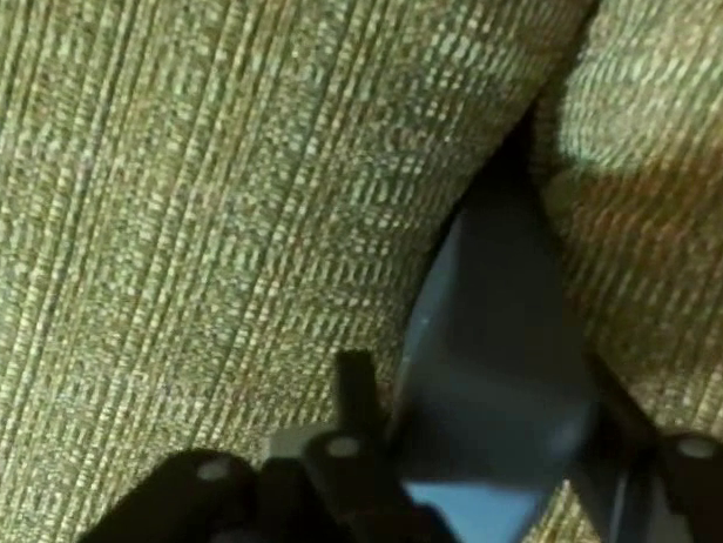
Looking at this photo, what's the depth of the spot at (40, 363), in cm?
About 20.2 cm from the camera.
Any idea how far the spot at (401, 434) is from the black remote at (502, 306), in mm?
Straight line: 36 mm.
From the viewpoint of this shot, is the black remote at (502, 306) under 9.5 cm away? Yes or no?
no
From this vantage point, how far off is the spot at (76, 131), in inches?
About 7.3 in.
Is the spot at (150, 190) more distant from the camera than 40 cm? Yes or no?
no
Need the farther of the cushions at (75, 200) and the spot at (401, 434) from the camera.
The farther one is the cushions at (75, 200).
